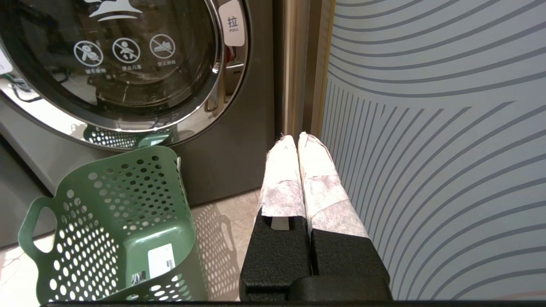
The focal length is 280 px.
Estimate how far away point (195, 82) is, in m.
0.68
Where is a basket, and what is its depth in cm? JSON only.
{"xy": [124, 256], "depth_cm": 81.8}
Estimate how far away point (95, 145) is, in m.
0.69
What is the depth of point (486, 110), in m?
0.18
